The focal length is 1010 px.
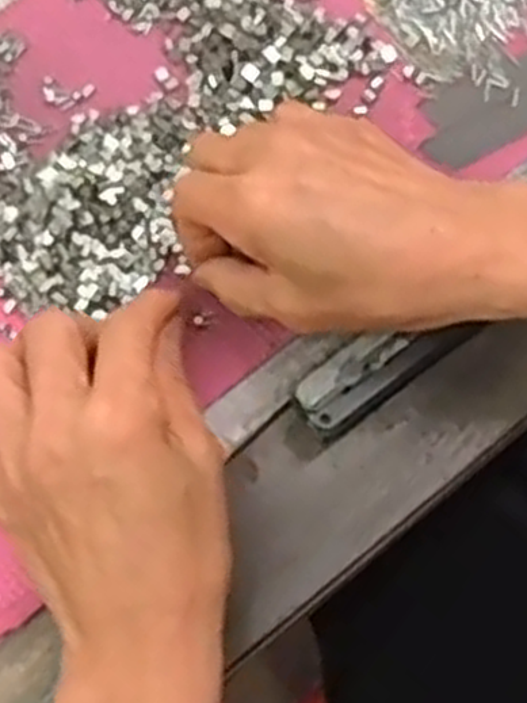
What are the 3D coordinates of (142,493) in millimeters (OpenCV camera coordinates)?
(-37, 43, 323)

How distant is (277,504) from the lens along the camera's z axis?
39.7cm

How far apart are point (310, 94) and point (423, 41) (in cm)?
5.6

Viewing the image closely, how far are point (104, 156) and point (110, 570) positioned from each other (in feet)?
0.57

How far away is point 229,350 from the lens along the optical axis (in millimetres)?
401

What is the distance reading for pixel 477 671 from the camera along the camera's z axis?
0.56 meters

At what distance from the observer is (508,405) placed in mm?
402

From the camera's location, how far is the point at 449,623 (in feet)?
1.85

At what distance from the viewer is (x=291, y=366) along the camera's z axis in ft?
1.30

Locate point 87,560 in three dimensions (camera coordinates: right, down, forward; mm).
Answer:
(-55, 64, 327)

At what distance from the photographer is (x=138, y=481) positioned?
322 millimetres

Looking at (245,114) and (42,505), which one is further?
(245,114)

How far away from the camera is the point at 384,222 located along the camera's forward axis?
0.33m

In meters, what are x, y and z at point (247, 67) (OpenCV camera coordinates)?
(-0.007, -0.122, 0.421)

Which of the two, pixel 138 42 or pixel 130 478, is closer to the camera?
pixel 130 478

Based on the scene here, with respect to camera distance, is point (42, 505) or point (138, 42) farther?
point (138, 42)

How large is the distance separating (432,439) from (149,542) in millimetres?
130

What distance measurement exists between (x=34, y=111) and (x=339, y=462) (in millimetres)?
197

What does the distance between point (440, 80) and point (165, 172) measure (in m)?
0.12

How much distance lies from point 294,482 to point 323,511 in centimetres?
1.5

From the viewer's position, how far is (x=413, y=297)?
0.33 metres
